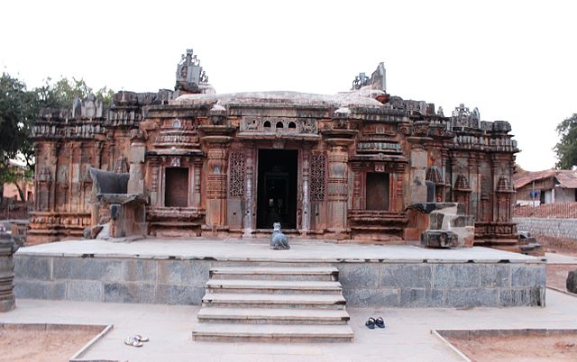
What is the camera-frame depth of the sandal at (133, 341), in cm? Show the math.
Edge pixels: (124, 339), (143, 343)
Physical span parallel to the image plane: about 24.4 cm
Span in pixels = sqrt((143 - 124)^2 + (343 - 339)^2) = 19 px
Focal length: about 520 px
Distance = focal length * physical span / span in pixels = 520 * 24.4 / 19 = 667.8 cm
